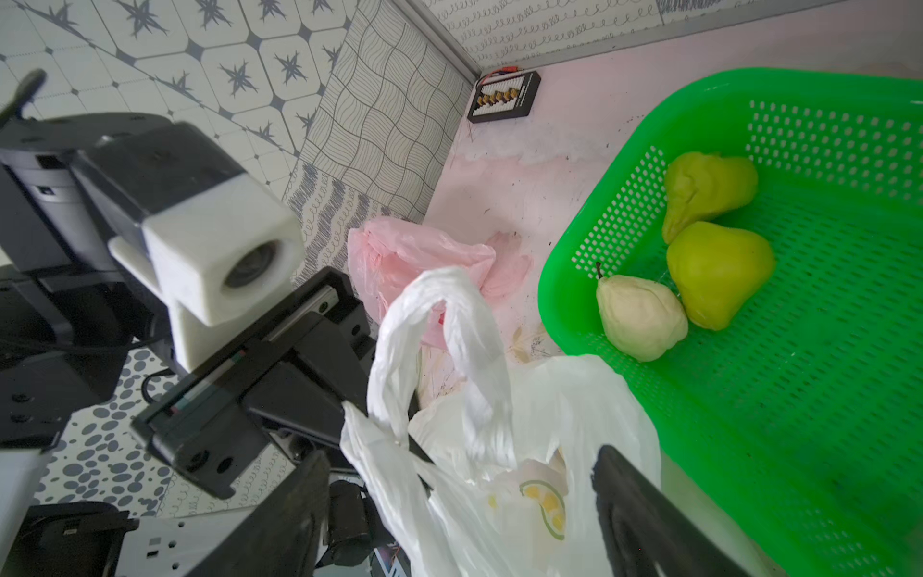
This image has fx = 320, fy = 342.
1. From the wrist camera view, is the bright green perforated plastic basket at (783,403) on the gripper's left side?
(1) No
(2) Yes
1
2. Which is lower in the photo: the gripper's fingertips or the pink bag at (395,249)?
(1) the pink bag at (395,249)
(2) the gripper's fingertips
2
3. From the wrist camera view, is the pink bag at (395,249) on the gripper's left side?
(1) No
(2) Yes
2
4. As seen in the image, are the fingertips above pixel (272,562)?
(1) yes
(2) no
1
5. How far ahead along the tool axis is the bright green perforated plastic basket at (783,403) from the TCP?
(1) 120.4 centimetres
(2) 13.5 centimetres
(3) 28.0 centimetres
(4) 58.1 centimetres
2
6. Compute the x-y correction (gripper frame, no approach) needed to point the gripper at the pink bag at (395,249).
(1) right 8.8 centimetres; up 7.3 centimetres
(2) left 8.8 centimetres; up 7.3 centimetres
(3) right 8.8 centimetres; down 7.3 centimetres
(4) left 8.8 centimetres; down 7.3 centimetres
4
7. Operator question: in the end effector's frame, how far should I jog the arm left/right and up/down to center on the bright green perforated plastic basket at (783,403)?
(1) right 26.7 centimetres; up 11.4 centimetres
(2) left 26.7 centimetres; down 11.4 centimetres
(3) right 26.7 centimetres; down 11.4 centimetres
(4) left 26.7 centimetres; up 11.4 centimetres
3
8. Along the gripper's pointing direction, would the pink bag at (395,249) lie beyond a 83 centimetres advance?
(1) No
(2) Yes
1
